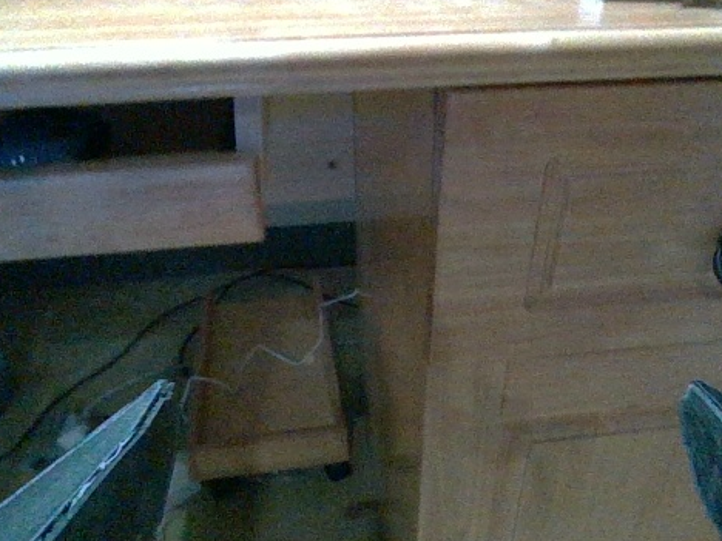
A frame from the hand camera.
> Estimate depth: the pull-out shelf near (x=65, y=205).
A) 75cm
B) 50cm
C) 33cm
C)
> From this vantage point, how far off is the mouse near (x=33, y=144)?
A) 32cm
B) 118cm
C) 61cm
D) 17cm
A)
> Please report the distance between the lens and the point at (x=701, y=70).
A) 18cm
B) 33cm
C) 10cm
B)
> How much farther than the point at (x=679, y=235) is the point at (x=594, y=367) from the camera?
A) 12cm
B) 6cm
B)
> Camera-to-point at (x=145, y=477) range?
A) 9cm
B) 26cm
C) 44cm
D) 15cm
A)
